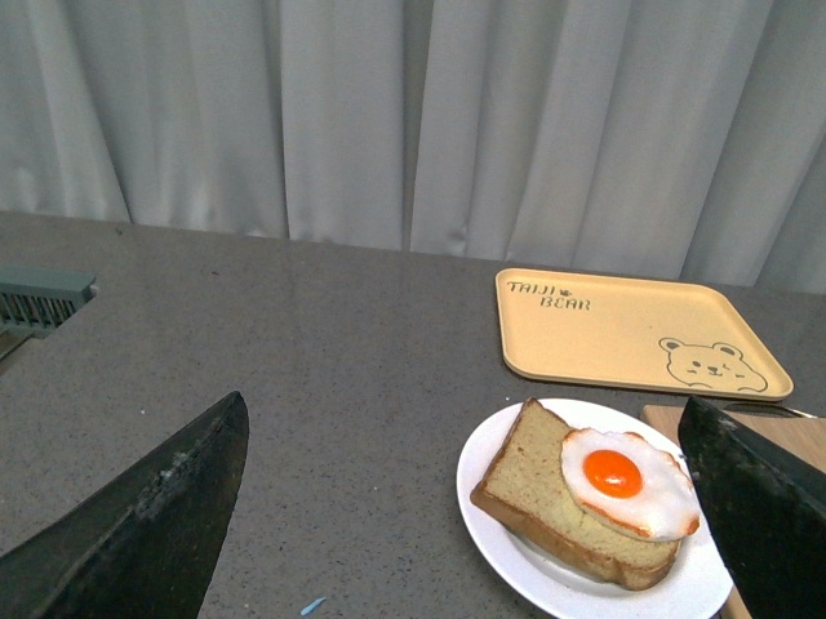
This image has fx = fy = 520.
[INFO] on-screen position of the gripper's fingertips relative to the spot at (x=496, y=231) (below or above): below
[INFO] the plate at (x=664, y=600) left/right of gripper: right
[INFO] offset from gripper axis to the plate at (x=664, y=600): 15.0 cm right, 25.2 cm down
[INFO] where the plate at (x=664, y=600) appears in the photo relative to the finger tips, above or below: below
